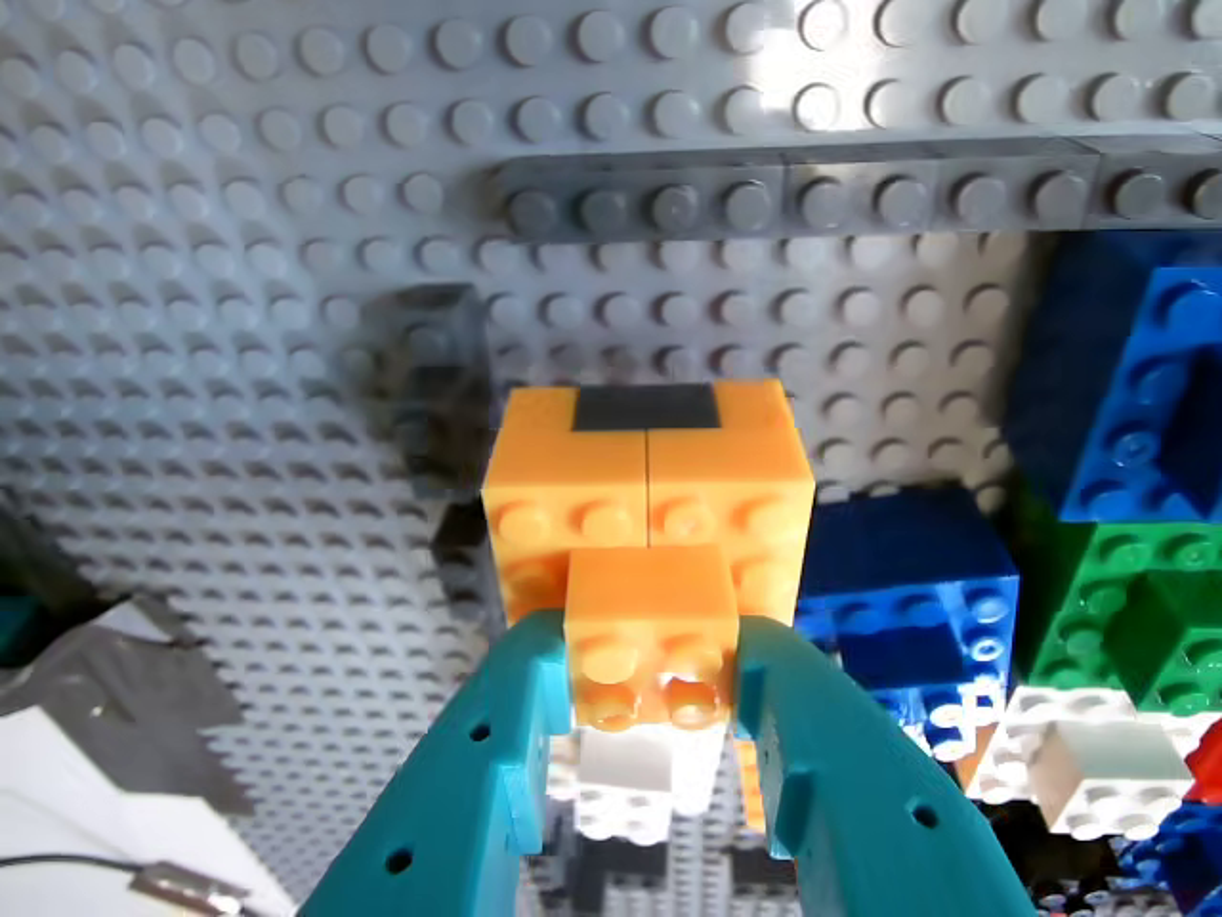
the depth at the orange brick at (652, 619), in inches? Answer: Roughly 2.7 inches from the viewpoint.
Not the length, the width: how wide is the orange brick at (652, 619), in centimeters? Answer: It's about 1.7 centimeters across.
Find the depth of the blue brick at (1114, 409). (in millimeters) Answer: The blue brick at (1114, 409) sits about 76 millimeters away.
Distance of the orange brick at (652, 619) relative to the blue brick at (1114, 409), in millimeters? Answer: 54 millimeters or so.
